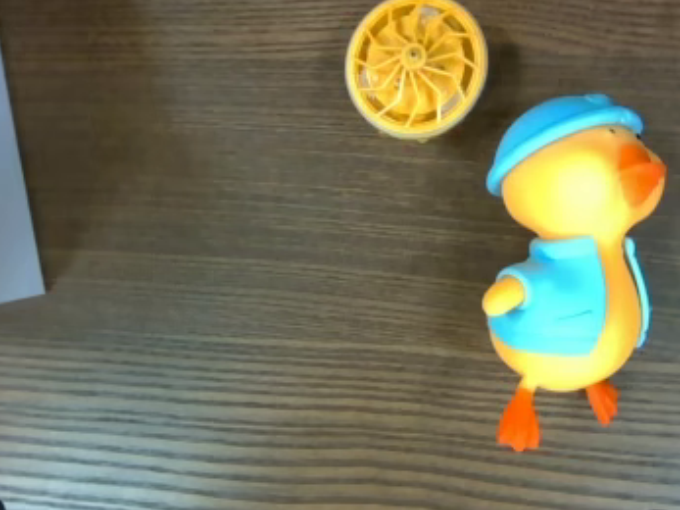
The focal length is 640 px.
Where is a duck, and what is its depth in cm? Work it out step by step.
Position in the image: (577, 175)
Edges: (569, 391), (578, 97)
Size in pixels = sqrt((578 - 569)^2 + (391 - 97)^2) = 294 px
Real size ≈ 10.0 cm
Depth = focal length * real size / size in pixels = 640 * 10.0 / 294 = 21.8 cm
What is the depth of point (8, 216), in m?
0.28
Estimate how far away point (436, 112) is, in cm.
23.4
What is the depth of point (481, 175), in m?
0.26
